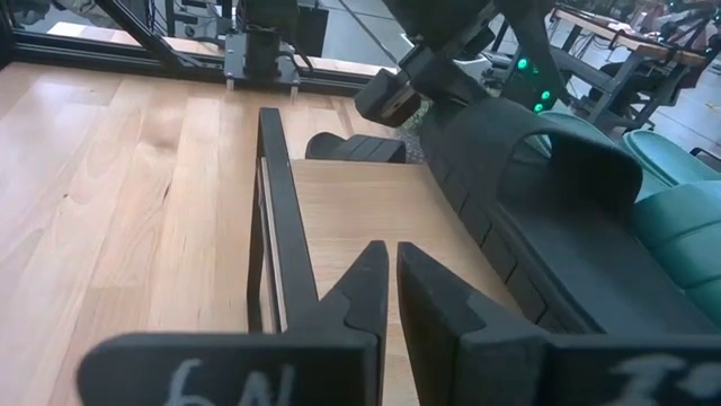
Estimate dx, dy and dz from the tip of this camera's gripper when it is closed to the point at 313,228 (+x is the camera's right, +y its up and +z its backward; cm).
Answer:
(-3.5, 0.5, -8.3)

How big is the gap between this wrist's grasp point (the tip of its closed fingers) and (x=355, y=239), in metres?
0.084

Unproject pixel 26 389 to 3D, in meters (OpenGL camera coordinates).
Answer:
(-0.210, -0.117, -0.229)

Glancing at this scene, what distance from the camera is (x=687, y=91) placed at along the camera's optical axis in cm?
360.2

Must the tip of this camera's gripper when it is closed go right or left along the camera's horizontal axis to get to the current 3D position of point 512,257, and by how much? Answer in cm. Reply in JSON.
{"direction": "right", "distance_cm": 6.5}

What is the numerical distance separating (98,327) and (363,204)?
221 millimetres

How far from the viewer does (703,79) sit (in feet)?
11.709

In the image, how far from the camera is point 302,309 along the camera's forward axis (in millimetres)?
114

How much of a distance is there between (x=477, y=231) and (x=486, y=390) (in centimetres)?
16.1

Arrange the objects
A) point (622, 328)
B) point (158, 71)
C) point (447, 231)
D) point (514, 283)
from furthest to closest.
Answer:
point (158, 71)
point (447, 231)
point (514, 283)
point (622, 328)

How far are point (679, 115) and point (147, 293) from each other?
15.740 feet

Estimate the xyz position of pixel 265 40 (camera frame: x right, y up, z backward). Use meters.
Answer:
(-0.156, 0.266, -0.601)

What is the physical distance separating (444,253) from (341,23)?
12.218 ft

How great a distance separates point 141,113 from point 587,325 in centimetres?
55.3

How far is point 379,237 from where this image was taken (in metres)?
0.198

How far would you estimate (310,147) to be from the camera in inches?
19.08

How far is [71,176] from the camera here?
0.378m

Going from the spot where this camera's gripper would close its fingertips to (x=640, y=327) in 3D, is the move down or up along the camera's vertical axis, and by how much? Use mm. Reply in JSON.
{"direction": "down", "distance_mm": 35}

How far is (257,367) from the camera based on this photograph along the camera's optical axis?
0.117 ft

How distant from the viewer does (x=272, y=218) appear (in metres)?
0.144

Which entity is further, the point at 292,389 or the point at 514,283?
the point at 514,283

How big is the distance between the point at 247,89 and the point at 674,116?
4.530m

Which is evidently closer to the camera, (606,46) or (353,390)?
(353,390)

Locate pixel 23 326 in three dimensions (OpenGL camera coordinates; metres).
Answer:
(-0.238, -0.088, -0.257)

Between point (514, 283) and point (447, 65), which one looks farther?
point (447, 65)

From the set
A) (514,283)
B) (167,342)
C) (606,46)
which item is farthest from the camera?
(606,46)

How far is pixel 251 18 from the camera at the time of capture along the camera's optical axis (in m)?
0.566
